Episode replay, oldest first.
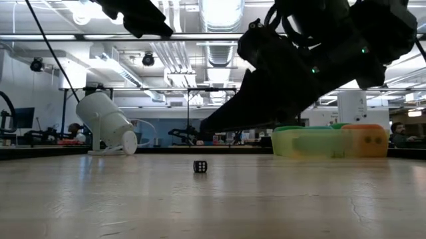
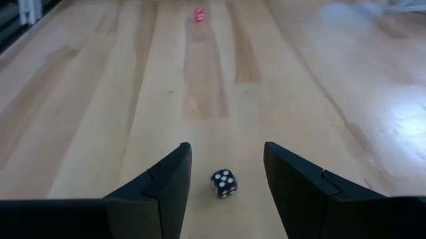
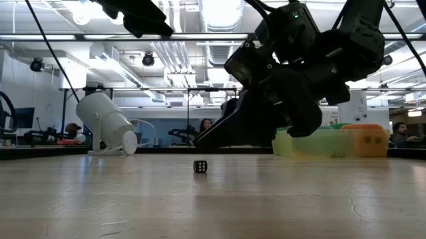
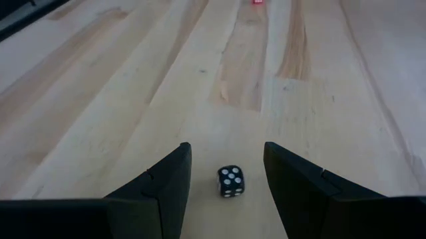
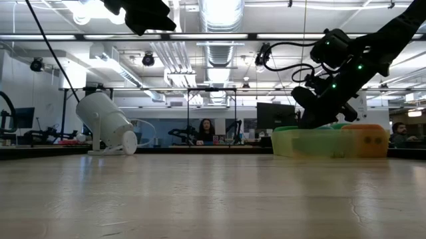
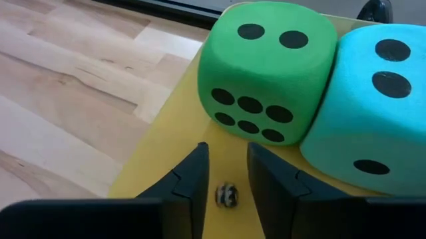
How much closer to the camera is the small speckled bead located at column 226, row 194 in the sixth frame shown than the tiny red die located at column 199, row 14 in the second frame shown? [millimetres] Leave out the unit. 172
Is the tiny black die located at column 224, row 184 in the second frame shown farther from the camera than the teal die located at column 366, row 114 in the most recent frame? yep
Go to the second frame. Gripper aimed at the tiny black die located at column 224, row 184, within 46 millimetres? yep
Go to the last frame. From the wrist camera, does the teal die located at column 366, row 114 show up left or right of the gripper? right
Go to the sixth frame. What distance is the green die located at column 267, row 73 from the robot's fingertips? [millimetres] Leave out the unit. 49
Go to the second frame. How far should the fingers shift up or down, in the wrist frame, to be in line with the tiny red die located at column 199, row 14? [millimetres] 89 up
